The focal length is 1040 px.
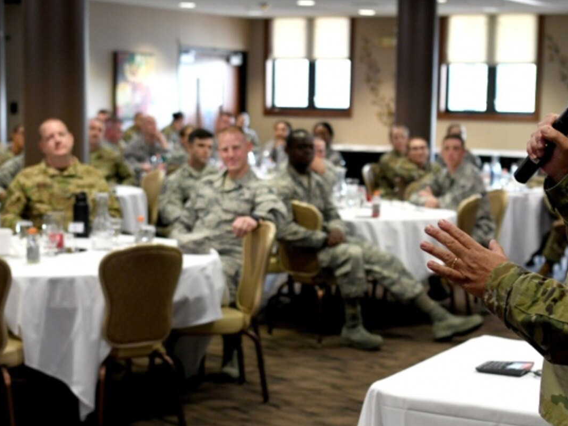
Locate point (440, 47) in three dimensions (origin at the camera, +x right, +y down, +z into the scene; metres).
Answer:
(3.05, -3.23, 20.28)

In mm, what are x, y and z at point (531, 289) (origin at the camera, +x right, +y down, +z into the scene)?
(457, 141, 1903)

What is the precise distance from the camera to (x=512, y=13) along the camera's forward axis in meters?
18.9

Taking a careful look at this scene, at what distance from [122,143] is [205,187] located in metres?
6.94

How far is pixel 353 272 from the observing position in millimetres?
7541

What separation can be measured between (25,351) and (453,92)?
621 inches

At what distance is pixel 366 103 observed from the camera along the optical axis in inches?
826

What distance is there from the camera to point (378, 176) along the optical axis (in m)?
10.5

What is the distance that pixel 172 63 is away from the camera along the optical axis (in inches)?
802

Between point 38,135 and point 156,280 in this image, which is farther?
point 38,135

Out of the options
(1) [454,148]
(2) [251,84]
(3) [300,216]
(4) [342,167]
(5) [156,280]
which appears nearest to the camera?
(5) [156,280]

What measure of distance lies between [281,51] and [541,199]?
41.1 feet

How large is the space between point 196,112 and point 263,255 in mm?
15231

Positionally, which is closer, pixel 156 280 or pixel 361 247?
pixel 156 280

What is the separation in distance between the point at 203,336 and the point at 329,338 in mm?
1790

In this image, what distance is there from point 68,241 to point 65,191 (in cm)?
109

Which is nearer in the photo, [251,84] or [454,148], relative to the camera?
[454,148]

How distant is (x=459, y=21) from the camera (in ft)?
64.8

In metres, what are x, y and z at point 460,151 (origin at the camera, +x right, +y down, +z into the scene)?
(1.56, -0.54, 9.19)

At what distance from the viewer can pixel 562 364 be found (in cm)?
194

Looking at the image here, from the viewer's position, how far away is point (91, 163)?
10610mm

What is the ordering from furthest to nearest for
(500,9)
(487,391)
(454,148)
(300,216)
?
(500,9) > (454,148) > (300,216) > (487,391)

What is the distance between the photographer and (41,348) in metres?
5.30
